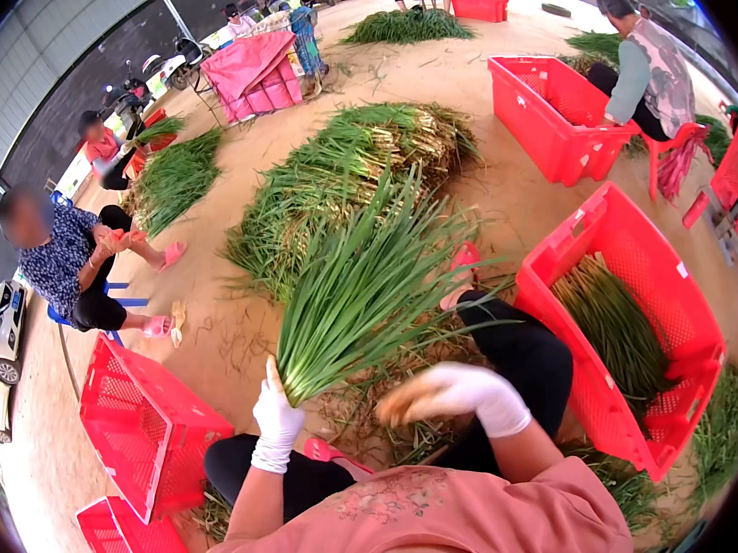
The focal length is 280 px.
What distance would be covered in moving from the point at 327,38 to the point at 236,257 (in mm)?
2721

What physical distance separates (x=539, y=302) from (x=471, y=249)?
37.1cm

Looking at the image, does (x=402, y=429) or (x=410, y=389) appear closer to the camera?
(x=410, y=389)

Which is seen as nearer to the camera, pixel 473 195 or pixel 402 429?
pixel 402 429

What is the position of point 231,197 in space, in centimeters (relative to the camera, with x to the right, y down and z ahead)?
(-67.4, -38.8, 124.0)

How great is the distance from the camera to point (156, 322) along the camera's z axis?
95.0 centimetres

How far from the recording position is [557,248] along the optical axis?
493 mm

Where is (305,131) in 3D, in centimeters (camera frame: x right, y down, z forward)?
(-33.3, -77.6, 135.2)

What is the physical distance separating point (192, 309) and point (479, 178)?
1.265 meters

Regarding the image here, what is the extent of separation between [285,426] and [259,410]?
5.2 centimetres

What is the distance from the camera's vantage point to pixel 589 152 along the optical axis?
0.712 m

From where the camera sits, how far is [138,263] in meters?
1.222

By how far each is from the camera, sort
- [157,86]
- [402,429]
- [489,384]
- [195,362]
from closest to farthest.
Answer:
[489,384]
[402,429]
[195,362]
[157,86]

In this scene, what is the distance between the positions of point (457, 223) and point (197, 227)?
120.0 centimetres

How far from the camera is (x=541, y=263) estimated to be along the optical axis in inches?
18.99

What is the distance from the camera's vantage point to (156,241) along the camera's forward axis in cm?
124.4

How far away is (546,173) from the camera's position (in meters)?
0.899

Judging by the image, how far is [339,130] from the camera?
92.6 centimetres

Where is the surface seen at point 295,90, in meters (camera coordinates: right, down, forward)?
(-0.431, -1.126, 1.408)

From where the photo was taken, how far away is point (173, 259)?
114.0cm

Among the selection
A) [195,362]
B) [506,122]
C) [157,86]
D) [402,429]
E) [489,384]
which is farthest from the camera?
[157,86]

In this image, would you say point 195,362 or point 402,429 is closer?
point 402,429

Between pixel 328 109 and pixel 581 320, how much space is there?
1556 millimetres
